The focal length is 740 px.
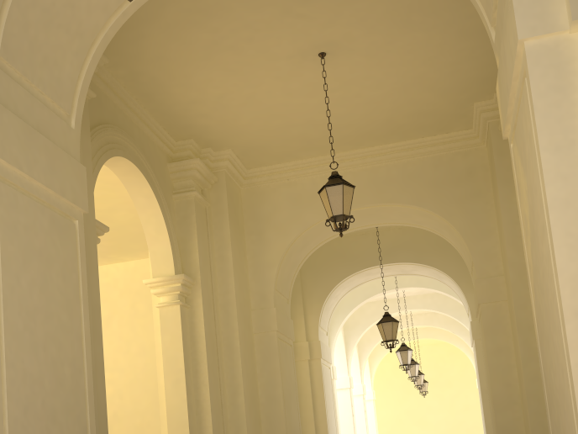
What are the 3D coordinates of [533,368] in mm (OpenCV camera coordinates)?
(3746, 2296, 11066)

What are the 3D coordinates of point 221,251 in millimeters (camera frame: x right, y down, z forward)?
(-1163, 601, 12777)

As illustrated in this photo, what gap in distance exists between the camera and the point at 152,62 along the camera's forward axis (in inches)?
404

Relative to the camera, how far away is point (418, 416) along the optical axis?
123ft

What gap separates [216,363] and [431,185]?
4.93 metres

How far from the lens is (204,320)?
38.4ft

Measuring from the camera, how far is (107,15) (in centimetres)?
679

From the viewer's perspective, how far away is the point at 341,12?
9.64 meters

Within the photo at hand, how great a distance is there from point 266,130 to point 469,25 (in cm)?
372

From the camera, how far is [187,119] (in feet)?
38.9

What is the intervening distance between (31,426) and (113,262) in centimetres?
1441

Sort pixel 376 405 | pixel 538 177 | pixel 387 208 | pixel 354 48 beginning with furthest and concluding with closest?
pixel 376 405, pixel 387 208, pixel 354 48, pixel 538 177

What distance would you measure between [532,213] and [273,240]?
8.94 metres

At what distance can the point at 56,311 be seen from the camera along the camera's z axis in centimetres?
576

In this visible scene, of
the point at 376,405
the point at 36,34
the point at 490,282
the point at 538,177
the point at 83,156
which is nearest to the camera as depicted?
the point at 538,177

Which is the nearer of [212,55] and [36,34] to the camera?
[36,34]

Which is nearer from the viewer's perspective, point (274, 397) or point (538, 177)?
point (538, 177)

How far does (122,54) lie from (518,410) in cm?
812

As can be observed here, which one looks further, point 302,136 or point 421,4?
point 302,136

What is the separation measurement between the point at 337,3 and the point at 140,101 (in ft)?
11.0

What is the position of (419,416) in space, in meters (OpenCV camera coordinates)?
(6.89, 10.37, 37.52)

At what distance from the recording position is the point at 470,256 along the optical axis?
42.6 ft

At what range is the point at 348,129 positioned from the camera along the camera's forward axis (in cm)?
1280
